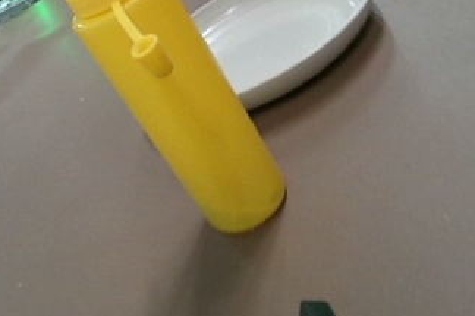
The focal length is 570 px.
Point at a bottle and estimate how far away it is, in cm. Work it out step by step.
Location: (172, 104)
Edge pixels: (118, 89), (202, 33)
Size in pixels = √((202 − 118)² + (89 − 33)²) = 101 px
Real size ≈ 4.7 cm
Depth = focal length × real size ÷ size in pixels = 570 × 4.7 ÷ 101 = 26.5 cm
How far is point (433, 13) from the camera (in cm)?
36.5
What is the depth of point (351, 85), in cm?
34.8
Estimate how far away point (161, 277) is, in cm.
29.6
